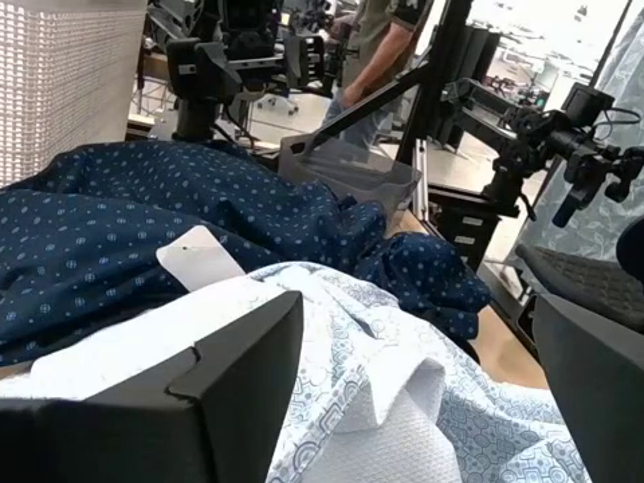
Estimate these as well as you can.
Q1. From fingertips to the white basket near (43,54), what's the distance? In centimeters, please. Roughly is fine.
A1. 37

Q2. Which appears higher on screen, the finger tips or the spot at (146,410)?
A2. the finger tips

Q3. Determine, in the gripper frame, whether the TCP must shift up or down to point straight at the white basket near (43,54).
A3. up

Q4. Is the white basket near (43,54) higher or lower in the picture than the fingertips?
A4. higher

